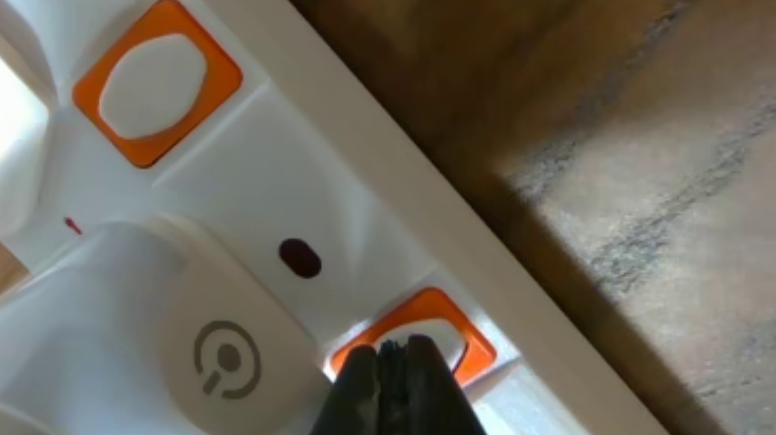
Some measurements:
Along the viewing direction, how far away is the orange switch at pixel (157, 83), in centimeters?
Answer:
Roughly 9.5 centimeters
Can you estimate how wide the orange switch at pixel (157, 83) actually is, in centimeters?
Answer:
Roughly 1.6 centimeters
